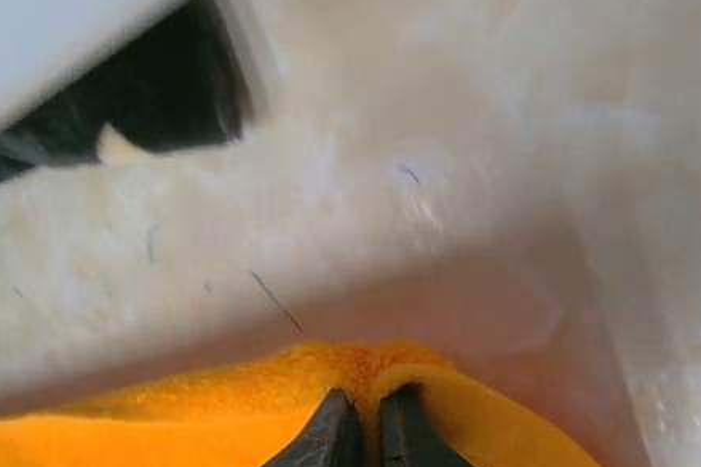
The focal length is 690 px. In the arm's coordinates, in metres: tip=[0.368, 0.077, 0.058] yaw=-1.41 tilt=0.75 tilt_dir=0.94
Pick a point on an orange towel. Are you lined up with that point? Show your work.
Orange towel: pixel (126, 458)
Spot straight below the gripper: (463, 334)
Gap right in the image ≈ -0.124 m
Gap up in the image ≈ -0.072 m
Image right, in the arm's axes = (cos(yaw), sin(yaw)) = (cos(-1.41), sin(-1.41)) = (0.160, -0.987)
Image up, in the arm's axes = (-sin(yaw), cos(yaw)) = (0.987, 0.160)
Move = gap right × image right + gap up × image up = -0.124 × (0.160, -0.987) + (-0.072) × (0.987, 0.160) = (-0.091, 0.111) m
Target = tip + move = (0.368, 0.077) + (-0.091, 0.111) = (0.277, 0.188) m
Distance to move = √((-0.091)² + 0.111²) = 0.144 m
Lined up (within 0.02 m)? 0.144 ≥ 0.02, so no
